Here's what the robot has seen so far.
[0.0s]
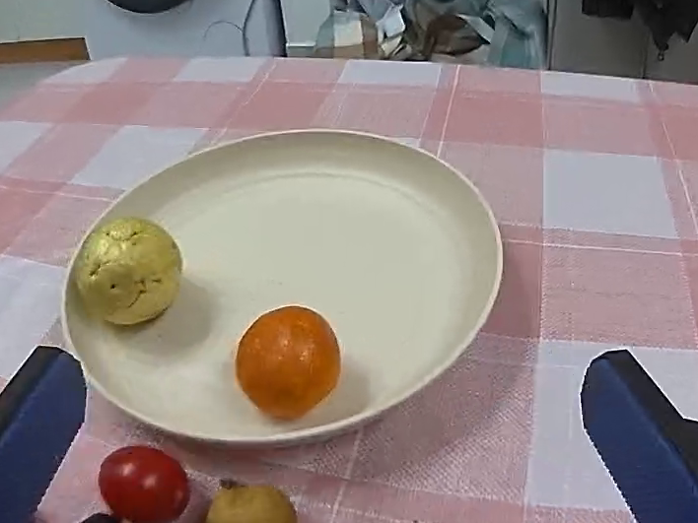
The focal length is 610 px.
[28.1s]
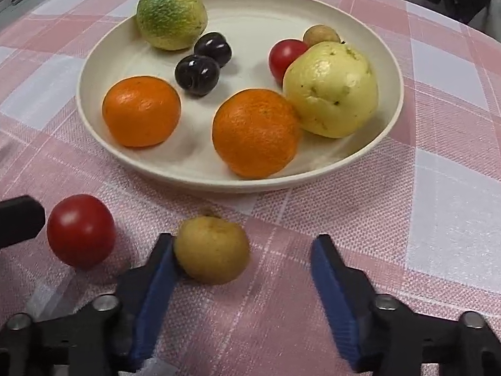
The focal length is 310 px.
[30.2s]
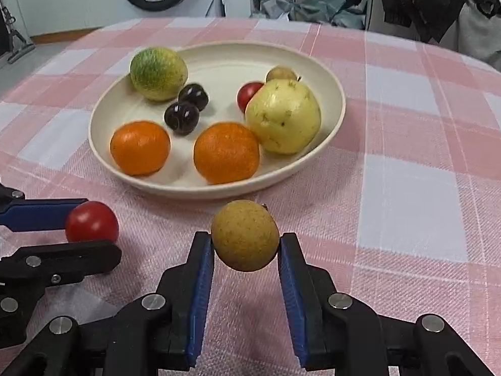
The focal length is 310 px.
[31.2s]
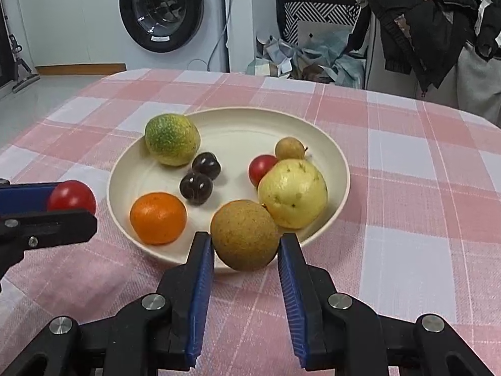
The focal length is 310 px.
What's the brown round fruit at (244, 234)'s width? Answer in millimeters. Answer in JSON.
{"result_mm": 27}

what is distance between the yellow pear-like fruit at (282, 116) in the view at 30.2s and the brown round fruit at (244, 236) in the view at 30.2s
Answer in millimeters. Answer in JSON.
{"result_mm": 85}

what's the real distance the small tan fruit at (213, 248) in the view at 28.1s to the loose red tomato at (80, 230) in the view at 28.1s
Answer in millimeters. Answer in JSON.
{"result_mm": 51}

